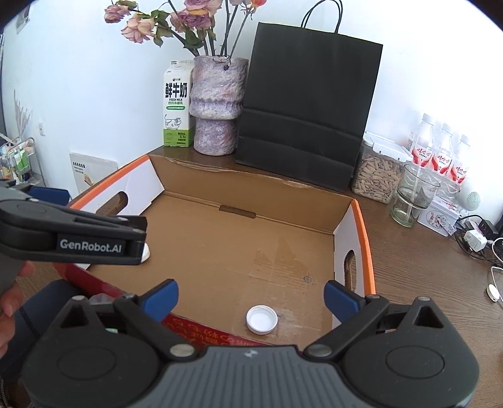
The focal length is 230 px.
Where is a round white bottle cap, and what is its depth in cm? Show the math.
Pixel: (262, 319)
Edges: (245, 320), (278, 320)
Size in pixels = 278 − 245 = 33 px
Physical size ≈ 3.3 cm
Depth = focal length × physical size ÷ size in pixels = 230 × 3.3 ÷ 33 = 23.0 cm
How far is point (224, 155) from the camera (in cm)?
55.3
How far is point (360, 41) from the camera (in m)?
0.29
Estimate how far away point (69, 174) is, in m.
1.01
